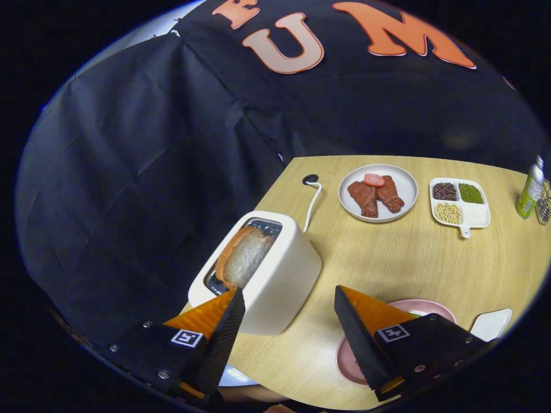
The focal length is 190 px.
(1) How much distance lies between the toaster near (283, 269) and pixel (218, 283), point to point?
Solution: Roughly 3.8 inches.
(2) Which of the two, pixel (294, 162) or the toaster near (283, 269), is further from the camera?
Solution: Pixel (294, 162).
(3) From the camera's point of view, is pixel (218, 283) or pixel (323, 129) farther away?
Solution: Pixel (323, 129).
